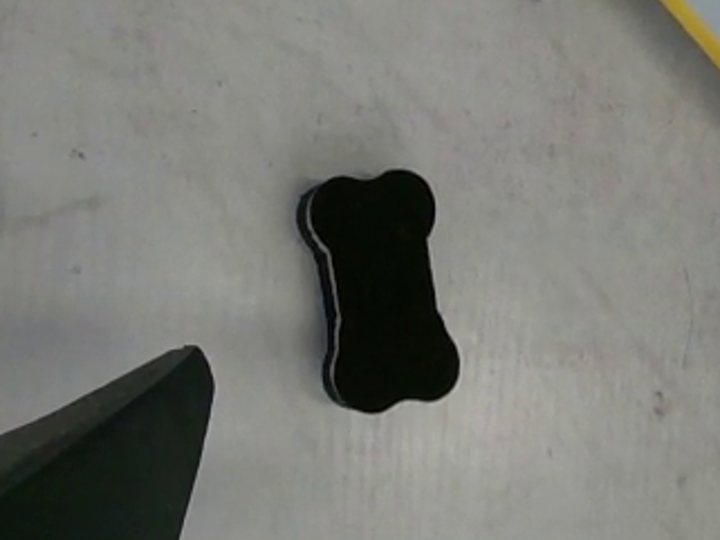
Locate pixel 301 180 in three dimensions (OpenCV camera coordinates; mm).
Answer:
(-17, -28, 281)

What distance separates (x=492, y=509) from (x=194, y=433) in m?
0.168

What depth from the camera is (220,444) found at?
26.9cm

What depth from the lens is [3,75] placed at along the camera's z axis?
261 millimetres

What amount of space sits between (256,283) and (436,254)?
0.195ft

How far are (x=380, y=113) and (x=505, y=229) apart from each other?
0.190ft

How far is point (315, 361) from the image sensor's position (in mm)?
279

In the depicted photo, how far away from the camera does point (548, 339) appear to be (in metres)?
0.300

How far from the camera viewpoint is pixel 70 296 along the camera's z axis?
261mm

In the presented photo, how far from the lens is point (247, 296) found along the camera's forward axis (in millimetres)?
274

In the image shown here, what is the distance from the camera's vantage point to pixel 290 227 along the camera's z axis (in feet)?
0.916

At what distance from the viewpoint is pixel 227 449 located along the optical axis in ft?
0.886

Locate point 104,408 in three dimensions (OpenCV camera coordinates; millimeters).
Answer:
(-32, 18, 118)

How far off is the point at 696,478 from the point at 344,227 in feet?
0.539

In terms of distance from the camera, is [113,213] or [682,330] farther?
[682,330]

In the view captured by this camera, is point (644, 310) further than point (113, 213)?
Yes

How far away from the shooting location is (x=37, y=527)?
98mm

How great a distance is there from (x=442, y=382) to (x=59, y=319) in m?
0.112

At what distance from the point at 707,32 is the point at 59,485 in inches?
10.52

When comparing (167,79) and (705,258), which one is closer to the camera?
(167,79)

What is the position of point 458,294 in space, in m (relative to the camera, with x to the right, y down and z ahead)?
(0.033, 0.008, 0.293)
